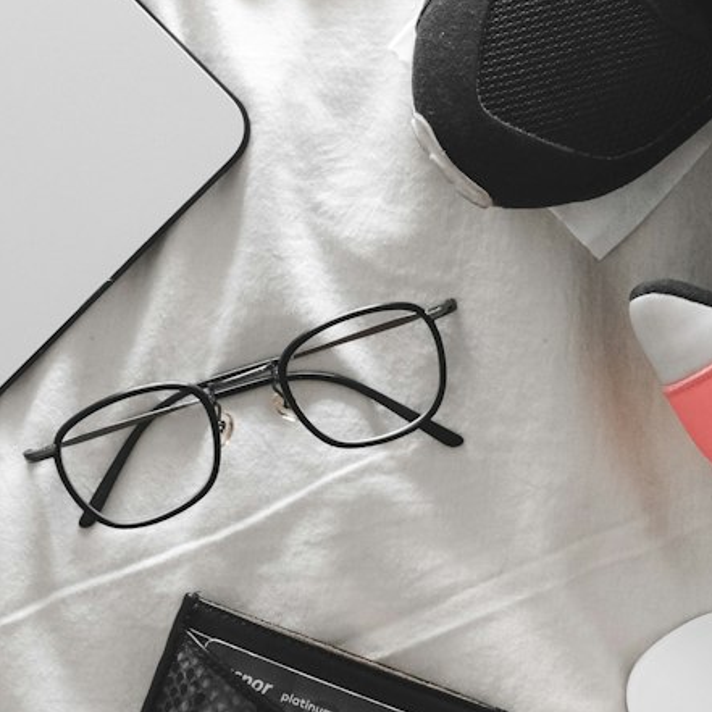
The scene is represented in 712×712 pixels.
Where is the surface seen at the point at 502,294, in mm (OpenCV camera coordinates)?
(68, -29, 691)

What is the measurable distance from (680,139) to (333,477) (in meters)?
0.22

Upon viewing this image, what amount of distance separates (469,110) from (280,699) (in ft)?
0.91

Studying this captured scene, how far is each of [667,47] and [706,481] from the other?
0.68 feet

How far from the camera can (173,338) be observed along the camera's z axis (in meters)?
0.68

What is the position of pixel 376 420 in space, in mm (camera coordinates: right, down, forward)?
(10, 30, 692)

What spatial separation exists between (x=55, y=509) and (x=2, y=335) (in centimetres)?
10

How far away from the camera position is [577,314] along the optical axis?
0.70 m

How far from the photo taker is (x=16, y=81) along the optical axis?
603mm

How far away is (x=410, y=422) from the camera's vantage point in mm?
687

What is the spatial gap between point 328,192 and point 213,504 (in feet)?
0.51

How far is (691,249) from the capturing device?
0.69 m

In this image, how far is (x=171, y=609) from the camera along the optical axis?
68 cm

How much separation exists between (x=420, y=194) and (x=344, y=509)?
151mm

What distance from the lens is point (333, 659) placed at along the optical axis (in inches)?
26.5

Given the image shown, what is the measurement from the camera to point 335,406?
0.69 m

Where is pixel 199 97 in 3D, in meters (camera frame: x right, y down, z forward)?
(-0.07, -0.11, 0.63)

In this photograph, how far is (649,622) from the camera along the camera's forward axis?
703mm
